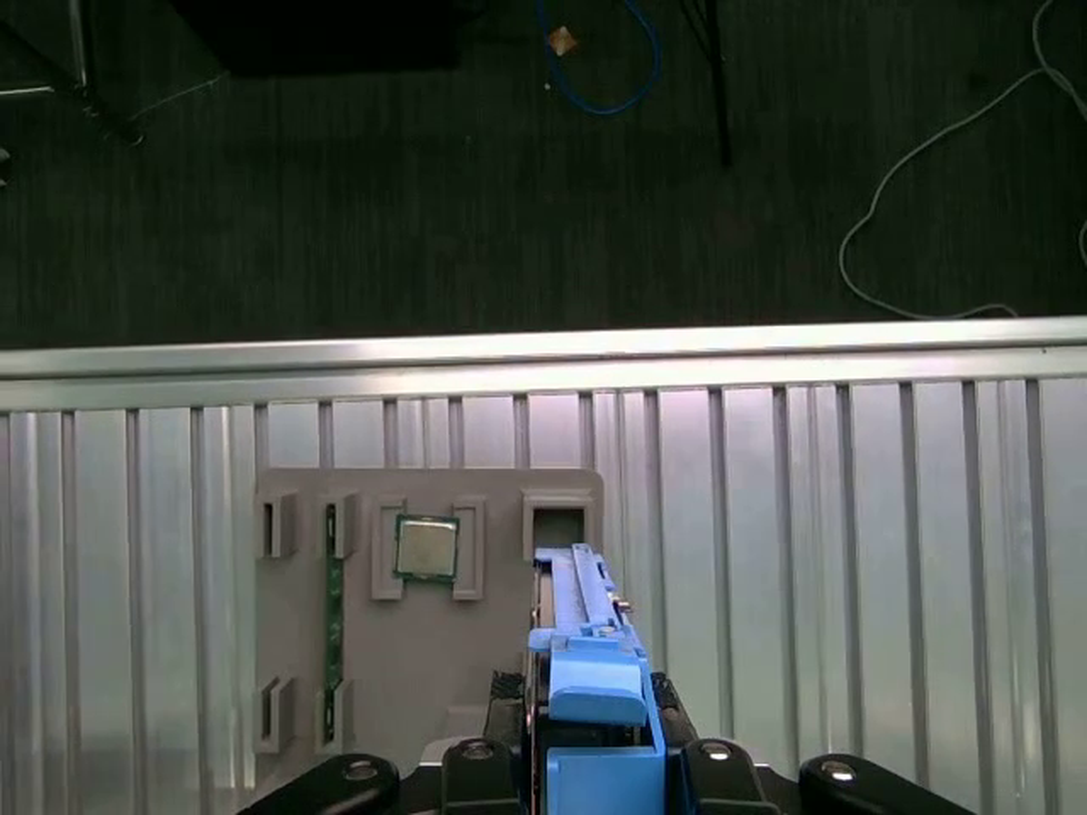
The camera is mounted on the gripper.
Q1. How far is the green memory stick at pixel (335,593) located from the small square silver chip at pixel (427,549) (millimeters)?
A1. 59

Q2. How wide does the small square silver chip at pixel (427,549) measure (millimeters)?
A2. 35

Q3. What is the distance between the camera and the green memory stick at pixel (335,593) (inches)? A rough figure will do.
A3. 15

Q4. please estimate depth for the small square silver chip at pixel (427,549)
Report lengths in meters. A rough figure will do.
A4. 0.39

